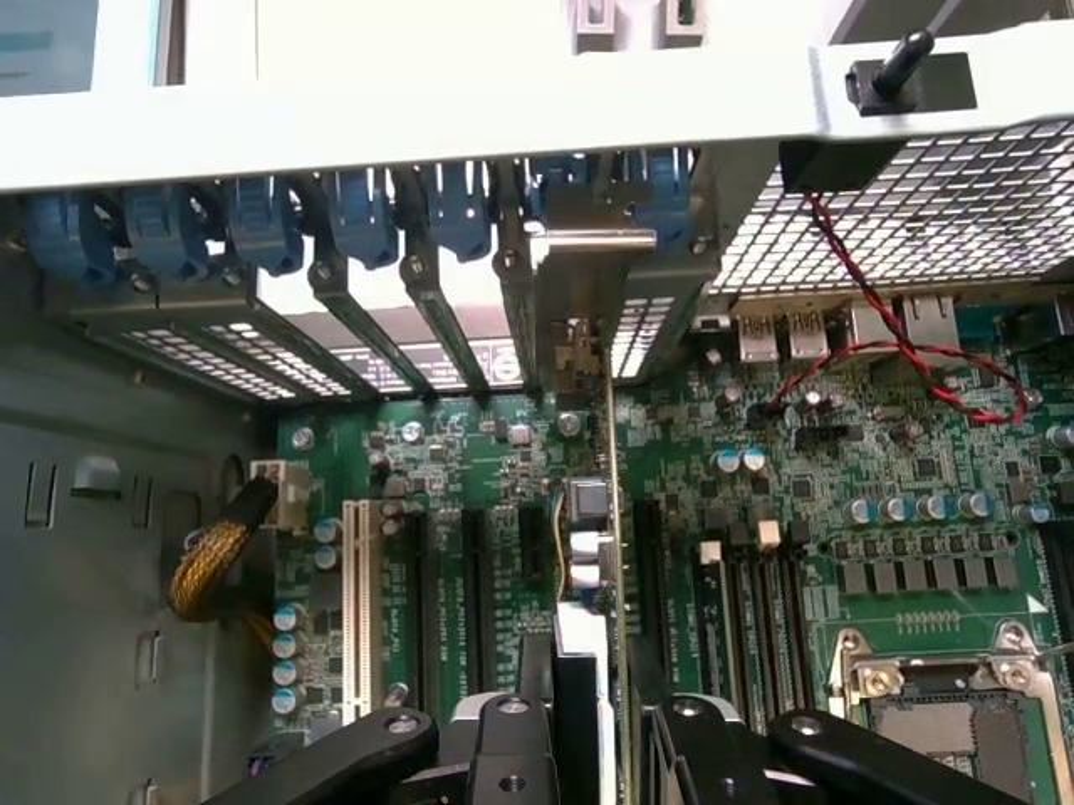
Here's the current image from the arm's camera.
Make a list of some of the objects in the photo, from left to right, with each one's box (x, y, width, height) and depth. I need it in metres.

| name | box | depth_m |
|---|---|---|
| blue plastic clip | [23, 193, 94, 94] | 0.131 |
| blue plastic clip | [123, 184, 87, 98] | 0.132 |
| black yellow cable bundle | [168, 476, 109, 170] | 0.174 |
| blue plastic clip | [227, 178, 77, 99] | 0.131 |
| green motherboard | [275, 349, 799, 454] | 0.232 |
| blue plastic clip | [324, 169, 75, 101] | 0.133 |
| black expansion slot | [406, 513, 35, 205] | 0.236 |
| blue plastic clip | [421, 161, 71, 102] | 0.132 |
| black expansion slot | [461, 510, 36, 184] | 0.235 |
| black expansion slot | [519, 505, 31, 77] | 0.237 |
| blue plastic clip | [525, 154, 66, 67] | 0.135 |
| blue plastic clip | [628, 148, 63, 102] | 0.127 |
| black expansion slot | [633, 500, 38, 174] | 0.234 |
| black expansion slot | [690, 547, 32, 149] | 0.232 |
| black expansion slot | [720, 557, 44, 174] | 0.227 |
| black expansion slot | [745, 553, 37, 168] | 0.230 |
| black expansion slot | [777, 543, 39, 165] | 0.225 |
| black toggle switch | [871, 29, 64, 72] | 0.094 |
| black expansion slot | [1039, 522, 35, 157] | 0.229 |

